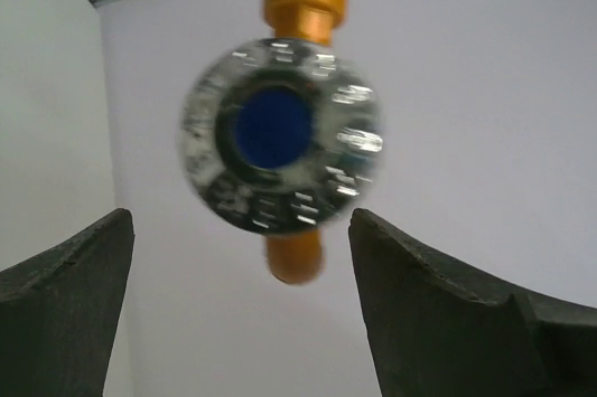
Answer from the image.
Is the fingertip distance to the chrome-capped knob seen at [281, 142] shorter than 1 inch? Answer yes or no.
no
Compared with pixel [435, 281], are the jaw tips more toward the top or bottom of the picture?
top
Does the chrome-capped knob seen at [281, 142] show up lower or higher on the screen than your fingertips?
higher
